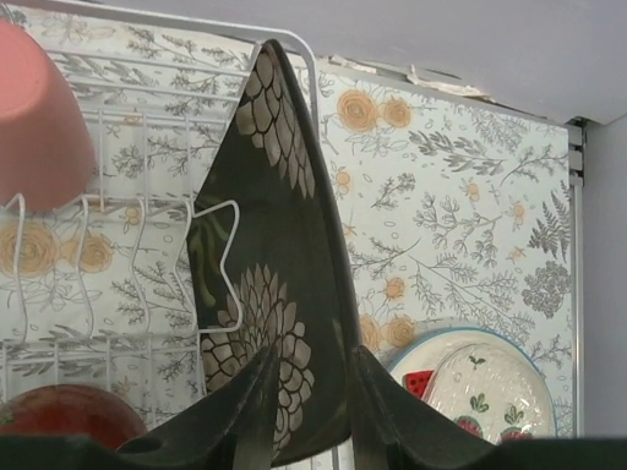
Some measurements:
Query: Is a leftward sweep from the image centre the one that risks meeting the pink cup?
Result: yes
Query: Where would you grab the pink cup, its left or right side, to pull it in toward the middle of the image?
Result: right
